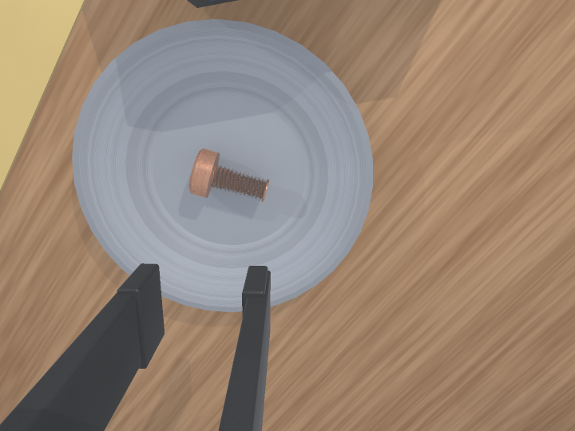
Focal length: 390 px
Compute the depth of the spot at column 274, row 421 in camera coordinates. Give it in inches. Tell me briefly.
=> It's roughly 10 in from the lens.
The plate located at column 253, row 132 is how far from the camera? Give it in inches. Tell me briefly.
=> 8 in or so.
Estimate the real-world distance between the plate located at column 253, row 132 and the spot at column 417, row 400. Give it in inches. Tell me briefly.
=> About 8 in.
For the bolt located at column 222, row 178 and the spot at column 183, row 331, which is farther from the camera? Tell me briefly.
=> That's the spot at column 183, row 331.
Depth reading at the spot at column 305, row 9? Give it in inches. Tell me briefly.
=> The depth is 7 in.
Estimate the distance between the camera and the spot at column 235, row 142. Give it in inches. Tell me briefly.
=> Roughly 8 in from the viewpoint.
